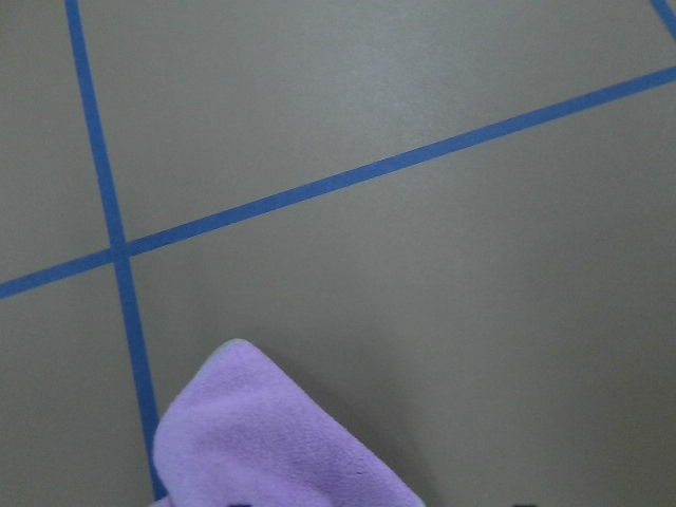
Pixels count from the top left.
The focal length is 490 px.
Tell me how far into the scene point (x=5, y=198) sits, measured from the camera. No need to be exact.
Roughly 0.33 meters from the viewpoint.

Which is nearest the camera out of point (x=146, y=56) and point (x=485, y=315)?
Pretty sure it's point (x=485, y=315).

Is the distance from the camera to point (x=311, y=75) greater than the distance to point (x=660, y=219)? Answer yes or no.
yes

